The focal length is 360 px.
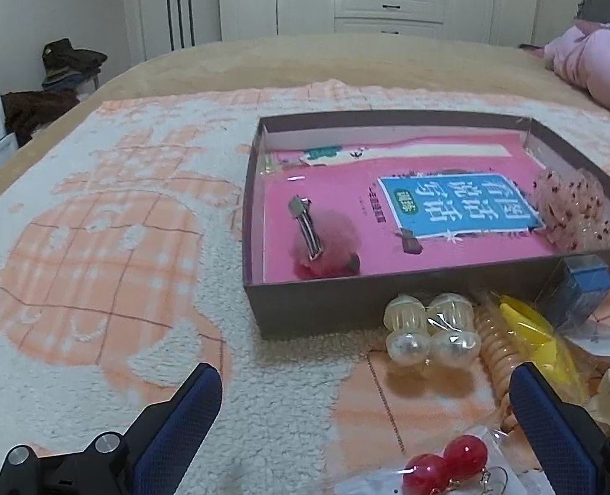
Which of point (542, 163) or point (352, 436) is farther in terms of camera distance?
point (542, 163)

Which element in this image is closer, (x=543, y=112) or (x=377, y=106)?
(x=377, y=106)

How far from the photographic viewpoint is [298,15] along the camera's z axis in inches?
85.64

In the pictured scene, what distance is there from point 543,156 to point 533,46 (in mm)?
2276

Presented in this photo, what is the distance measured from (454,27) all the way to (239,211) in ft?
8.926

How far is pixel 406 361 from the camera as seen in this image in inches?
5.82

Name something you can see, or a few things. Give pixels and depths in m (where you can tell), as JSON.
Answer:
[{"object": "shallow dark box", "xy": [305, 308], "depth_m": 0.169}, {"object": "orange coiled hair tie", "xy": [499, 349]}, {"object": "dotted pink scrunchie", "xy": [576, 206], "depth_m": 0.208}, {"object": "pink pom hair clip", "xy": [319, 242], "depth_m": 0.199}]

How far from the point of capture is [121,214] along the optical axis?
27.9 cm

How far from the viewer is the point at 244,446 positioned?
5.26 inches

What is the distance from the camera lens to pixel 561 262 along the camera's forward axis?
0.160 meters

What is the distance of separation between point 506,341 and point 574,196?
158mm

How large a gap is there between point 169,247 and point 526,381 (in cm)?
22.5

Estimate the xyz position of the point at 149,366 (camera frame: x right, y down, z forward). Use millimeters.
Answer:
(-82, 59, 168)

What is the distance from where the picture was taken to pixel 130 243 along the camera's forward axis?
0.247 m

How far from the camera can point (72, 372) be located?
0.162 meters

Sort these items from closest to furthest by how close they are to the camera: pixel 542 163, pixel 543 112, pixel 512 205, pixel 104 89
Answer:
1. pixel 512 205
2. pixel 542 163
3. pixel 543 112
4. pixel 104 89

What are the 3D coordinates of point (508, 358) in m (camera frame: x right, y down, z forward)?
(0.090, 0.050, 0.139)

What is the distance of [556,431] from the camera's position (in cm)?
6.3
